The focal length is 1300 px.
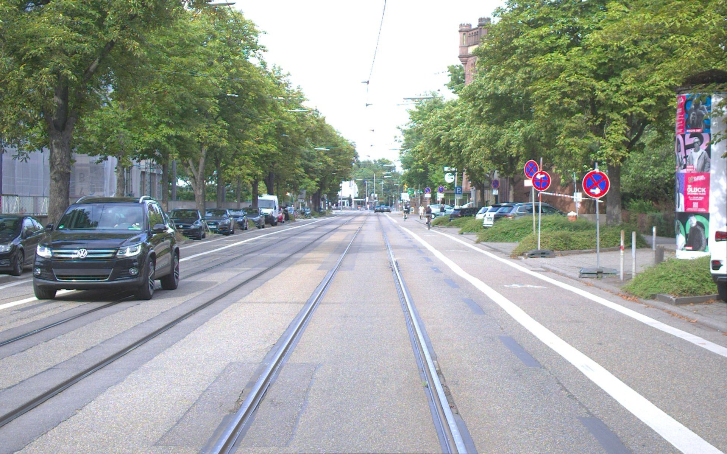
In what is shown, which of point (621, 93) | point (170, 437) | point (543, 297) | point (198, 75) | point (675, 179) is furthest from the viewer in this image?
point (675, 179)

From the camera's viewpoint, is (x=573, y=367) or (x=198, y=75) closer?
(x=573, y=367)

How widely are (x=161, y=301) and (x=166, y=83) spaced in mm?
27780

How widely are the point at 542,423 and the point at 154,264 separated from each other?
12707 millimetres

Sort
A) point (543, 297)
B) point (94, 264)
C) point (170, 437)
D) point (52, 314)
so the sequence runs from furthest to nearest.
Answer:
point (543, 297)
point (94, 264)
point (52, 314)
point (170, 437)

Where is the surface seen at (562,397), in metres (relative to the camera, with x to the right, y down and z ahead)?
(1.62, 1.40, 10.45)

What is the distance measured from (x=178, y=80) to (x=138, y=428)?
37985 mm

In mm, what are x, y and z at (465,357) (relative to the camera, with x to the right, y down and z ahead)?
(1041, 1345, 12981)

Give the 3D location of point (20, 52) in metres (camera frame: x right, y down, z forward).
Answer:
(-9.09, -4.52, 34.60)

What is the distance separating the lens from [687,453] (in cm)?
806

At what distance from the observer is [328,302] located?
20.3m

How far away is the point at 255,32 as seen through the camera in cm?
6575

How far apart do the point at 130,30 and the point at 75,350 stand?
2147 cm

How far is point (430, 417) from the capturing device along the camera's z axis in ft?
30.1

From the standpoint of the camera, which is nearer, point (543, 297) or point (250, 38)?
point (543, 297)

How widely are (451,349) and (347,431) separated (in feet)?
17.4

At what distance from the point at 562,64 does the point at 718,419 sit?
31458mm

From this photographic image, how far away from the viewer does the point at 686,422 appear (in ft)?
30.7

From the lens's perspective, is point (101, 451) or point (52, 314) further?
point (52, 314)

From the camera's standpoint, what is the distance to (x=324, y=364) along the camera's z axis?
12.3m

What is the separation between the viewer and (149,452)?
7.85 metres

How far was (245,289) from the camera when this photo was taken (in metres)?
23.1

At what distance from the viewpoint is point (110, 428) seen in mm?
8622
